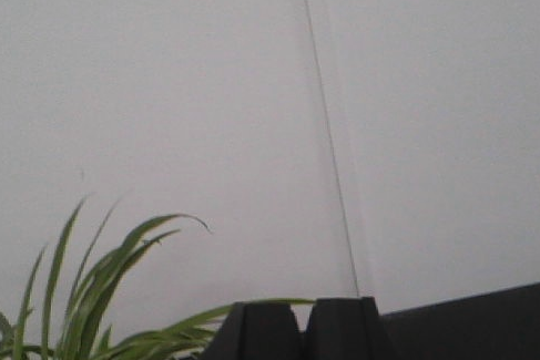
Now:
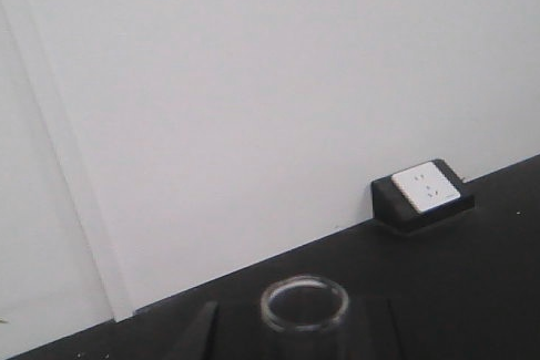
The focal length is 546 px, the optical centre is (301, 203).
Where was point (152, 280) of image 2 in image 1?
[396, 292]
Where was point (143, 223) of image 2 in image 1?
[396, 241]
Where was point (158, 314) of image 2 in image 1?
[399, 322]
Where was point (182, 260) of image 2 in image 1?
[424, 279]
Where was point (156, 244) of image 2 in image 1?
[404, 261]
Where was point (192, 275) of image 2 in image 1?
[431, 293]
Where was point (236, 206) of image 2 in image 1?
[480, 236]
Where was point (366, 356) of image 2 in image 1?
on the gripper
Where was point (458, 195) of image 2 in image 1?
out of view
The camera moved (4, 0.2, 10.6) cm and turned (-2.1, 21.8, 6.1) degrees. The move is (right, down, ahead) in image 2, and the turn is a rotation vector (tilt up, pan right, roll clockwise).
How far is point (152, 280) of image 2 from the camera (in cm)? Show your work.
In image 1: (396, 292)
Lens distortion: small
With the camera's turn undone = (396, 292) rotated by (2.1, -21.8, -6.1) degrees = (194, 272)
Parallax in x = 194 − 152 = 42 px
Pixels from centre = 194 − 301 = -107 px
Depth = (focal length × move right − pixels from centre × move ahead) ÷ parallax = (546 × 4 − (-107) × 10.6) ÷ 42 = (2184 − (-1134.2)) ÷ 42 = 3318.2 ÷ 42 = 79.0 cm
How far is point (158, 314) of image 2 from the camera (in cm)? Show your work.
In image 1: (399, 322)
Lens distortion: small
With the camera's turn undone = (399, 322) rotated by (2.1, -21.8, -6.1) degrees = (200, 301)
Parallax in x = 200 − 158 = 42 px
Pixels from centre = 200 − 301 = -101 px
Depth = (focal length × move right − pixels from centre × move ahead) ÷ parallax = (546 × 4 − (-101) × 10.6) ÷ 42 = (2184 − (-1070.6)) ÷ 42 = 3254.6 ÷ 42 = 77.5 cm
